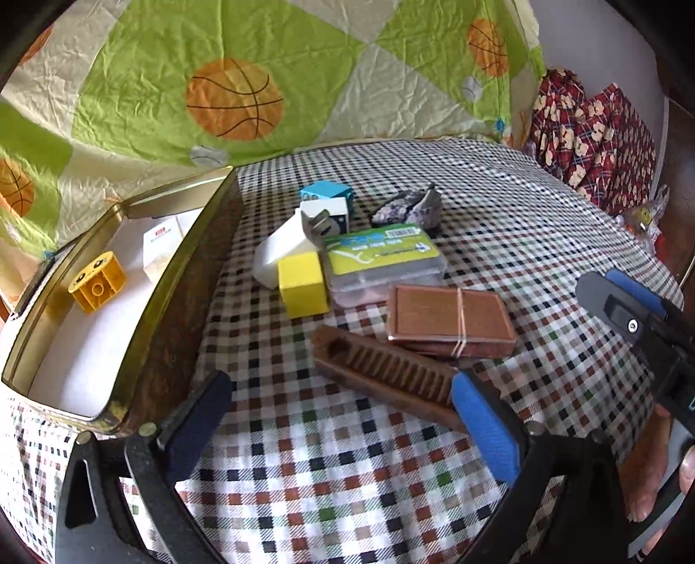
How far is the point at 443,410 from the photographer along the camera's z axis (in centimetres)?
10.4

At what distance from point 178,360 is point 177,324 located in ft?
0.065

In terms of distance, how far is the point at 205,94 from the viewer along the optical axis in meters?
0.282

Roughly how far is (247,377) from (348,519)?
0.090m

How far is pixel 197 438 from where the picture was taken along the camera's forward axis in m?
0.073

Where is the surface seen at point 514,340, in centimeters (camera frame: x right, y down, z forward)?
(9.4, 2.4, 12.0)

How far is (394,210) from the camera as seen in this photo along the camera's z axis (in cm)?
19.9

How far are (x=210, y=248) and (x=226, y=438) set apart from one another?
0.136 meters

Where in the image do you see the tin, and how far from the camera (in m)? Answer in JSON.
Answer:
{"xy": [183, 313], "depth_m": 0.136}

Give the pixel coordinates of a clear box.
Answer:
(387,265)

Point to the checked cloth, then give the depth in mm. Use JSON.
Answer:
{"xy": [543, 243], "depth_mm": 209}

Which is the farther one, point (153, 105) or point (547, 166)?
point (547, 166)

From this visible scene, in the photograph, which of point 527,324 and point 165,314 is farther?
point 527,324

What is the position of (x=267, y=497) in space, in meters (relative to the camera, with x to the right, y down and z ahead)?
(-0.032, 0.090, 0.090)

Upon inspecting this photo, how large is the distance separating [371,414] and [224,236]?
0.186 metres

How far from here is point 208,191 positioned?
281 millimetres

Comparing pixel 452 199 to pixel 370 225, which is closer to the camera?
pixel 370 225

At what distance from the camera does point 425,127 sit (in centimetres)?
44.1

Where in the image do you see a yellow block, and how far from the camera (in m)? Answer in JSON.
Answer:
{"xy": [302, 284], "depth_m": 0.146}

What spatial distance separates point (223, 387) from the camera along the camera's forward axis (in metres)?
0.097

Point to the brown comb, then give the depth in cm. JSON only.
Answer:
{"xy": [382, 373], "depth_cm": 12.0}

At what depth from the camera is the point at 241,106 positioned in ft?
1.052

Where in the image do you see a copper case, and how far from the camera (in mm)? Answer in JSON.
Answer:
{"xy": [450, 321], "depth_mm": 133}
